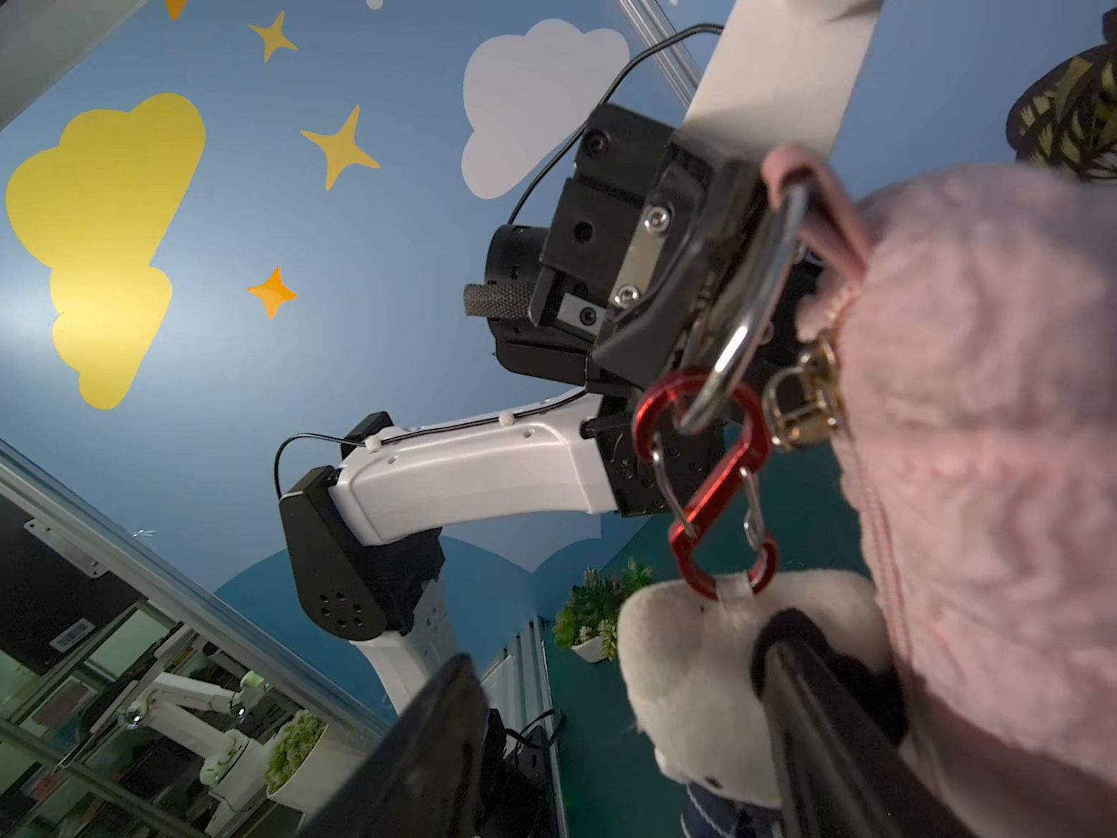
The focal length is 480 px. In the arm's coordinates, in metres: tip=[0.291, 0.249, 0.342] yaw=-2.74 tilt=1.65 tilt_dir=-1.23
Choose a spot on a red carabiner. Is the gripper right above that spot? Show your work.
Red carabiner: at (712, 508)
Going straight down, the gripper lands at: (702, 755)
Gap right in the picture ≈ 0.025 m
Gap up in the picture ≈ 0.034 m
Picture right, in the arm's axes = (cos(yaw), sin(yaw)) = (cos(-2.74), sin(-2.74)) = (-0.920, -0.391)
Picture up, in the arm's axes = (-sin(yaw), cos(yaw)) = (0.391, -0.920)
Move = gap right × picture right + gap up × picture up = 0.025 × (-0.920, -0.391) + 0.034 × (0.391, -0.920) = (-0.010, -0.041) m
Goal = tip + move = (0.291, 0.249) + (-0.010, -0.041) = (0.281, 0.208) m
Length of the move = √((-0.010)² + (-0.041)²) = 0.042 m
Lined up (within 0.02 m)? 0.042 ≥ 0.02, so no
